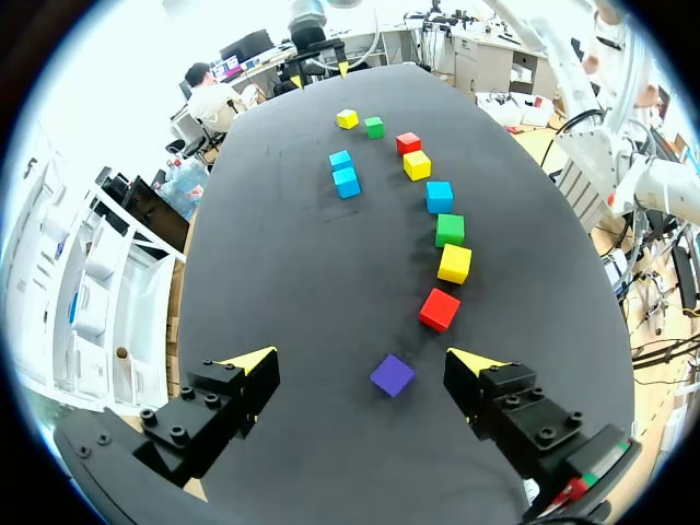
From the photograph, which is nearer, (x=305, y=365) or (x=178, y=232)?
(x=305, y=365)

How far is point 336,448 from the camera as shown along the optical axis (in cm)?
18.8

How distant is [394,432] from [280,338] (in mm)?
168

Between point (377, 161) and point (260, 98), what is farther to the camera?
point (260, 98)

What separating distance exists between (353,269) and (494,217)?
0.202 metres

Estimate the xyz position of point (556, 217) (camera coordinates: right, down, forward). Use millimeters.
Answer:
(292, -76, 246)

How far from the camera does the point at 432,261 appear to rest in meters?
0.261

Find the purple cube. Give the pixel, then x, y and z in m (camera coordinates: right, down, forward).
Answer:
(393, 375), at (0.029, 0.097, 0.191)

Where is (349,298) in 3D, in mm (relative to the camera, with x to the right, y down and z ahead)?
(-13, 35, 262)

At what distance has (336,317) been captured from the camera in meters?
0.255

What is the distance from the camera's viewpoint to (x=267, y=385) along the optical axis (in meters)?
0.092

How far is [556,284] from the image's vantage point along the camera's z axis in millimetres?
211

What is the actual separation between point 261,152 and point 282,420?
51.7cm

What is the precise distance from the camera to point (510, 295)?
223 millimetres

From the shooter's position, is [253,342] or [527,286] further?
[253,342]

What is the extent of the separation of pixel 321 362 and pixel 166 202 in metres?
1.954

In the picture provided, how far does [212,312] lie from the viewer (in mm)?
290

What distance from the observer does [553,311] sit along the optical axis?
0.655 feet
